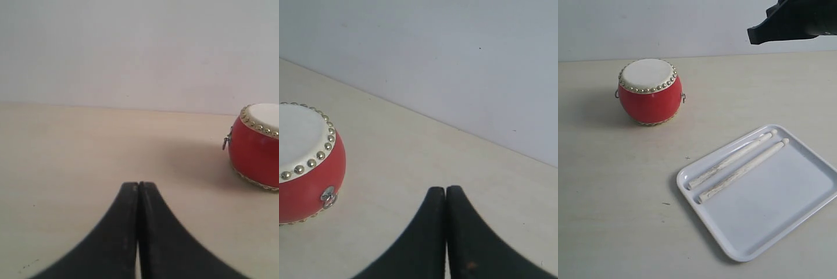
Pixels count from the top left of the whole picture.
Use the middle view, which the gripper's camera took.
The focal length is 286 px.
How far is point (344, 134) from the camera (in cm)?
48.8
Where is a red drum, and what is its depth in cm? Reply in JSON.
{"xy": [291, 163], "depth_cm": 30.4}
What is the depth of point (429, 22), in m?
0.439
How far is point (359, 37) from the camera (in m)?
0.511
